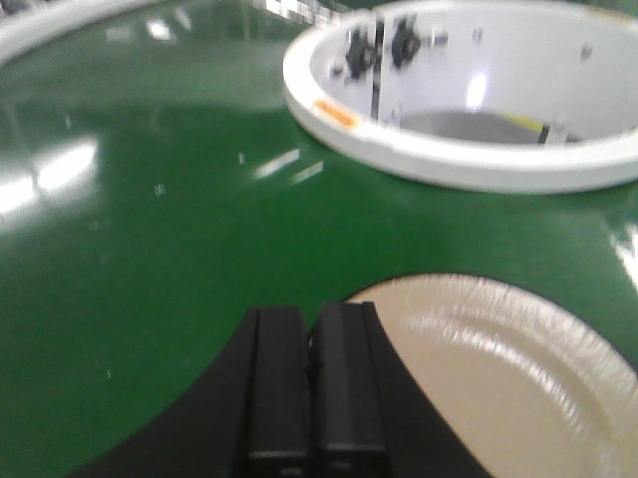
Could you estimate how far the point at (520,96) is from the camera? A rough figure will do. About 98 centimetres
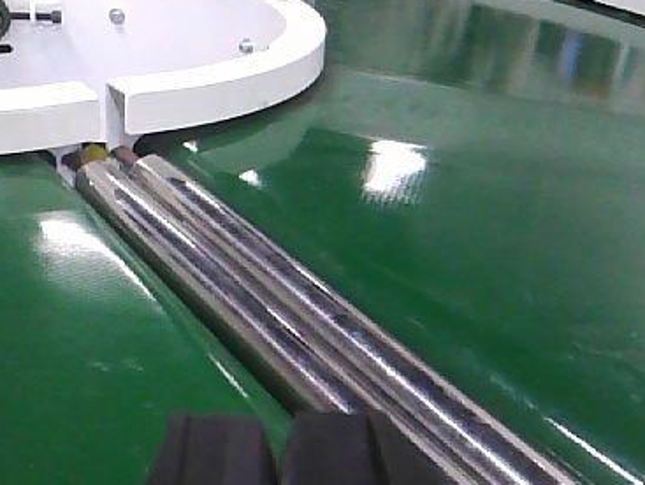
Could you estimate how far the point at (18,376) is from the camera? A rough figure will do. About 37 centimetres
